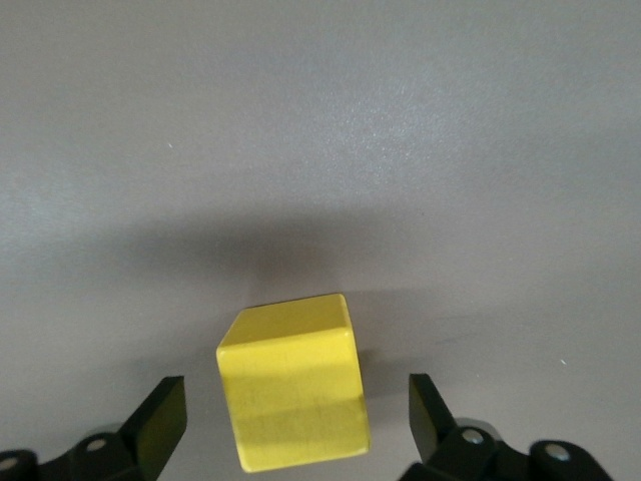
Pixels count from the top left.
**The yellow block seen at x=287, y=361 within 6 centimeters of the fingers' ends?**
Yes

